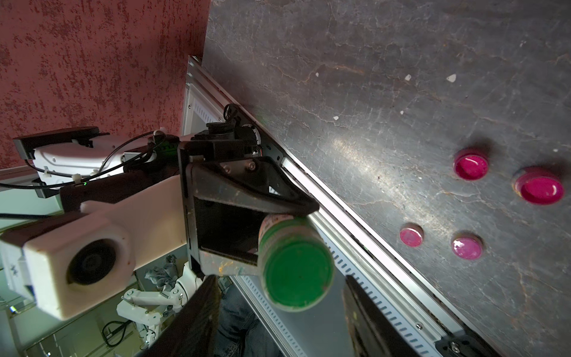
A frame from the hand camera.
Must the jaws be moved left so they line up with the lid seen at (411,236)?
No
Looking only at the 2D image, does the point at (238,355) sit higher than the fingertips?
No
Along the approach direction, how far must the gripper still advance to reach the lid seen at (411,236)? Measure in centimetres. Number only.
18
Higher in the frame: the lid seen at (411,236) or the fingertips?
The lid seen at (411,236)
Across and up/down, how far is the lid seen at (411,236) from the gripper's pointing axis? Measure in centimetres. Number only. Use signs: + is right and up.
21, -14
